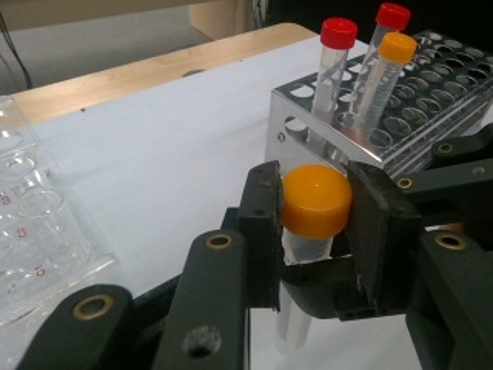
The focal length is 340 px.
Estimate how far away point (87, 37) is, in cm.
194.2
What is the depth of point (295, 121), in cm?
27.4
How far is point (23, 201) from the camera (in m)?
0.164
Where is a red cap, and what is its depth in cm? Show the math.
Pixel: (339, 33)
Opposite edges: (321, 33), (356, 33)
Apparent span = 356 - 321 = 35 px
True span ~ 2.1 cm
Depth = focal length * true span / apparent span = 340 * 2.1 / 35 = 20.4 cm
